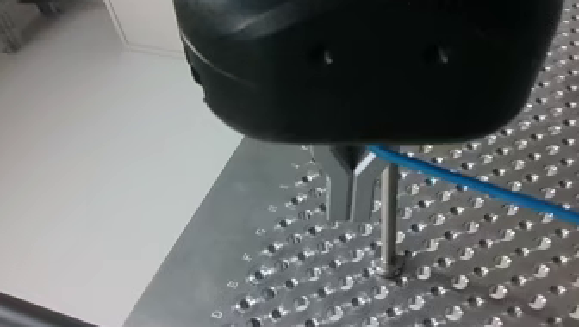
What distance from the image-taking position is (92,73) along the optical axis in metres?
1.728

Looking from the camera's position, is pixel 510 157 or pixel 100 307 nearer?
pixel 510 157

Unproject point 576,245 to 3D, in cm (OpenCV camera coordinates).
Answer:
(16.6, 4.7, 29.7)

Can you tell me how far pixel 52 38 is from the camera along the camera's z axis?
6.243 ft

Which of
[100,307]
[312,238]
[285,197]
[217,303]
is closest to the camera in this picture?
[217,303]

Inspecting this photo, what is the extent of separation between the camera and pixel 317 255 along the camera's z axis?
1.029ft

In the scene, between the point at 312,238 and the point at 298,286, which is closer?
the point at 298,286

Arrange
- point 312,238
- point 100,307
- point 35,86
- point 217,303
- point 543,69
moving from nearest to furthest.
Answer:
point 217,303
point 312,238
point 543,69
point 100,307
point 35,86

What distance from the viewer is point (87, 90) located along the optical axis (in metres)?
1.668

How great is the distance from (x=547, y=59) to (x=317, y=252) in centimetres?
25.5

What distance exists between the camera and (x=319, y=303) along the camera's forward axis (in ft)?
0.956

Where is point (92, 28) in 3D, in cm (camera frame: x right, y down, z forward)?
(-70.4, -48.3, 191.9)

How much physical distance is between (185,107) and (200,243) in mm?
1266

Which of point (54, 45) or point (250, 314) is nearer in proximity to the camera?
point (250, 314)

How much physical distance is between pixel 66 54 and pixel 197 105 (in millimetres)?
591

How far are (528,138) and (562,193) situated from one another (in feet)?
0.168

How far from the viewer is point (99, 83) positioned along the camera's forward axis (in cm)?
168.3

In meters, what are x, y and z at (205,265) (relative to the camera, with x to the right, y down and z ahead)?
(-0.051, 0.062, 0.318)

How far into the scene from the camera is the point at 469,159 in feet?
1.160

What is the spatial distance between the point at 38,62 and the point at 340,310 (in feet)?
5.911

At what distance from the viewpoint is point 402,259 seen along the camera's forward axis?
299mm

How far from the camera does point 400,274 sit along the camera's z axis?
0.298 meters

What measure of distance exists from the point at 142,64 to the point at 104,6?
0.458 metres
